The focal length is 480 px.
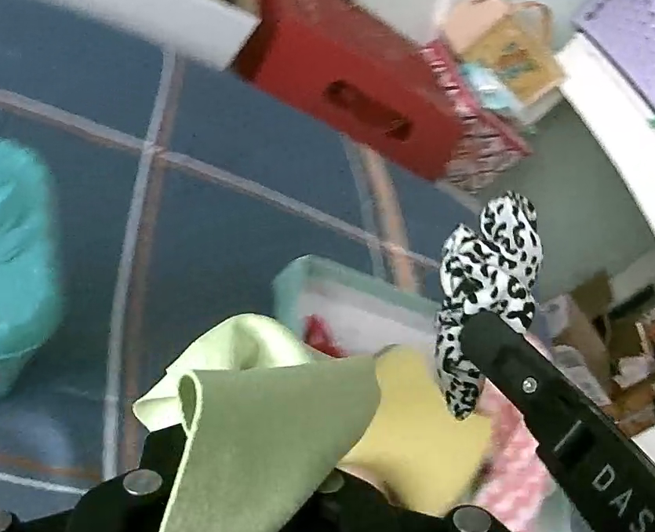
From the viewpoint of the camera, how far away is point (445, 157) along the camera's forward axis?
692 mm

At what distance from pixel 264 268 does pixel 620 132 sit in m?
0.69

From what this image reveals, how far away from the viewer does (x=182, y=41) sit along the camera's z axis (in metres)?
0.42

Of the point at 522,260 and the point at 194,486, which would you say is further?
the point at 522,260

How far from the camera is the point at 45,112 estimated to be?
0.25 metres

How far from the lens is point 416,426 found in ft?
0.79

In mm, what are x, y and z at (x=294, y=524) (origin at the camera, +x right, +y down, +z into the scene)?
(-4, 49, 83)

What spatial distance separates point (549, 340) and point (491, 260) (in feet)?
1.51

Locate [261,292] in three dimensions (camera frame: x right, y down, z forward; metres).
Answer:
(-0.040, 0.016, 0.292)

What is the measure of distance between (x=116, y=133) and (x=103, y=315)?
0.436ft

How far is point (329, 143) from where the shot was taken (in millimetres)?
455

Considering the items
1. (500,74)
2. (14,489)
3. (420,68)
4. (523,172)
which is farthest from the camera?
(523,172)

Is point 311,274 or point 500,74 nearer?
point 311,274

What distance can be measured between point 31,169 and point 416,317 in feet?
0.95

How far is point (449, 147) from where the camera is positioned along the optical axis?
0.68 meters

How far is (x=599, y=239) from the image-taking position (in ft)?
4.81

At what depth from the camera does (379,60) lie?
582 mm
